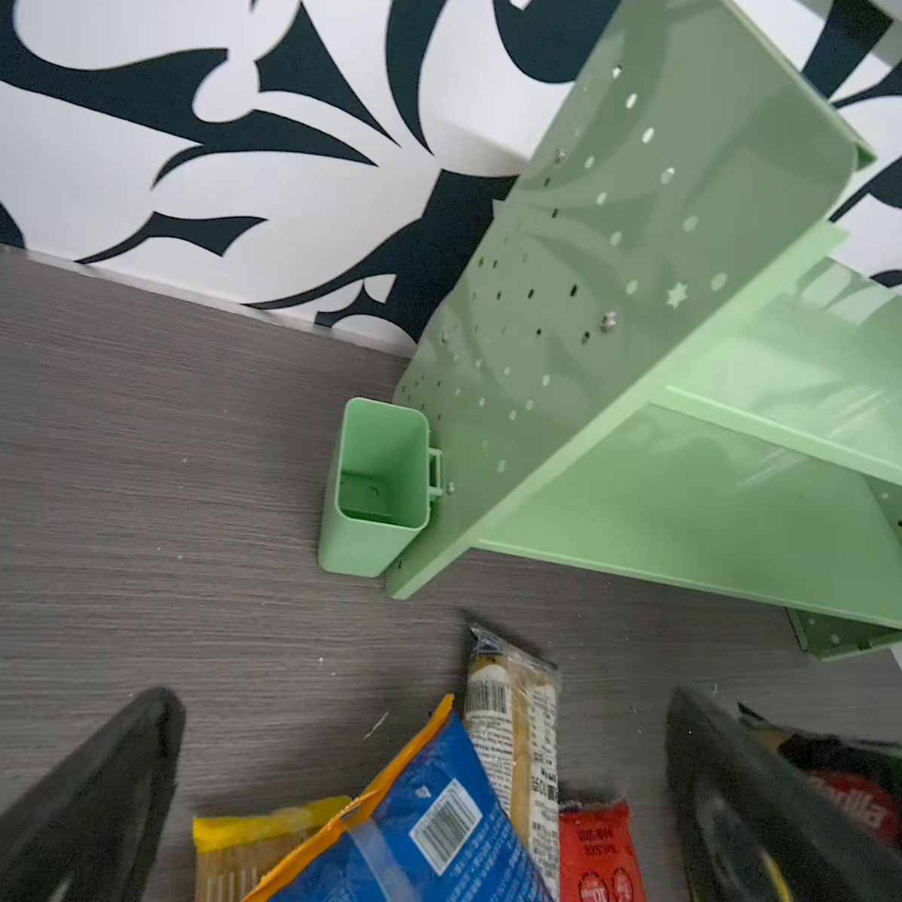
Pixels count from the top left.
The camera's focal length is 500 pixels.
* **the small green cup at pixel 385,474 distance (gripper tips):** 335 mm
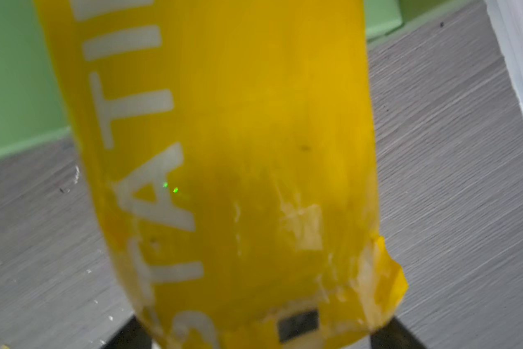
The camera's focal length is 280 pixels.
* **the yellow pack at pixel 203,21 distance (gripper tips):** 87 mm
